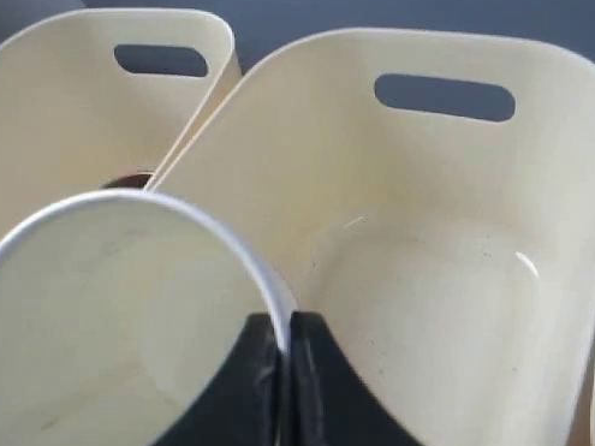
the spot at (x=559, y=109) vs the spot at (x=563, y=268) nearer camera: the spot at (x=559, y=109)
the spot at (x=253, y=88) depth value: 305 millimeters
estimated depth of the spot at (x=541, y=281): 344 millimeters
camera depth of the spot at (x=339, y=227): 399 millimeters
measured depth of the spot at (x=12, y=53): 395 millimeters
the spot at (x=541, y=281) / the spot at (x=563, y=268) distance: 18 millimeters
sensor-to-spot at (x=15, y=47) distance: 395 millimeters
